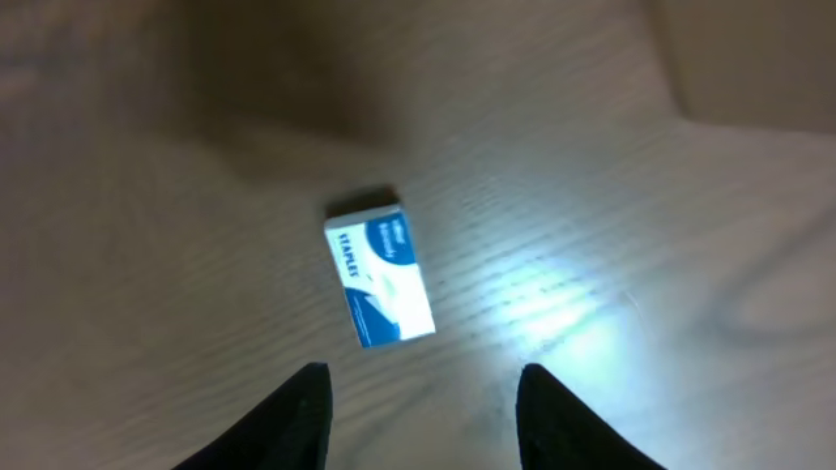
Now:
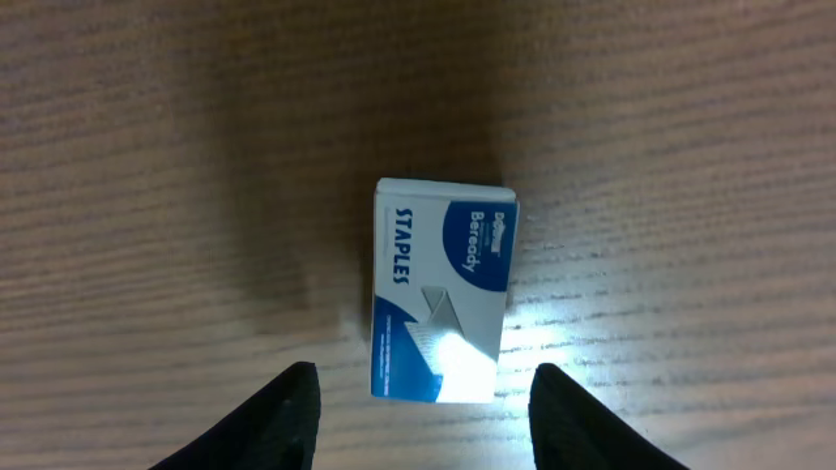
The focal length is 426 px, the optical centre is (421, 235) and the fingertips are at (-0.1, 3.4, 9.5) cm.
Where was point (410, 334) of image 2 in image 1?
[371, 303]
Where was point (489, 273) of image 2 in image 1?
[403, 255]
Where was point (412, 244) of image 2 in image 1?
[353, 252]
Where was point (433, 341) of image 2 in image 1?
[384, 304]
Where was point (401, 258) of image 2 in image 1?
[350, 261]
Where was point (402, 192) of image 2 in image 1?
[338, 225]
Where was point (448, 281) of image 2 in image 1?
[381, 266]
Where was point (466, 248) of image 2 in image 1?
[384, 245]
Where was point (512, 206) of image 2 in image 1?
[400, 214]
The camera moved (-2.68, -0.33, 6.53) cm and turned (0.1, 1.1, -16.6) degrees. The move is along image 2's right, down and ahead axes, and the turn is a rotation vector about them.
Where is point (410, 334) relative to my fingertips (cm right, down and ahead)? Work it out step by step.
Match in image 1: (371, 303)
Lens distortion: small
Without the rotation = (371, 303) rotated by (-0.1, -1.1, 16.6) degrees = (345, 286)
Disparity in x = 345 − 410 = -65 px
Pixels from centre = 345 − 421 = -76 px
Depth = (focal length × move right − pixels from centre × move ahead) / disparity = (426 × (-2.68) − (-76) × 6.53) / (-65) = (-1141.68 − (-496.28)) / (-65) = -645.4 / (-65) = 9.9 cm
Right of the camera = (x − centre x) × depth / focal length = (410 − 421) × 9.9 / 426 = -0.3 cm
Down from the camera = (y − centre y) × depth / focal length = (334 − 235) × 9.9 / 426 = 2.3 cm
From the fingertips = (right, down, depth) − fingertips = (-0.3, 2.3, 9.9) − (-0.1, 3.4, 9.5) = (-0.2, -1.1, 0.4) cm
Between the fingers? maybe
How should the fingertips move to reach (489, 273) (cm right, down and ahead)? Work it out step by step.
Match in image 1: (403, 255)
Lens distortion: small
Without the rotation = (403, 255) rotated by (-0.1, -1.1, 16.6) degrees = (390, 249)
Disparity in x = 390 − 489 = -99 px
Pixels from centre = 390 − 421 = -31 px
Depth = (focal length × move right − pixels from centre × move ahead) / disparity = (426 × (-2.68) − (-31) × 6.53) / (-99) = (-1141.68 − (-202.43)) / (-99) = -939.25 / (-99) = 9.5 cm
Right of the camera = (x − centre x) × depth / focal length = (489 − 421) × 9.5 / 426 = 1.5 cm
Down from the camera = (y − centre y) × depth / focal length = (273 − 235) × 9.5 / 426 = 0.8 cm
From the fingertips = (right, down, depth) − fingertips = (1.5, 0.8, 9.5) − (-0.1, 3.4, 9.5) = (1.6, -2.6, 0.0) cm
Between the fingers? no
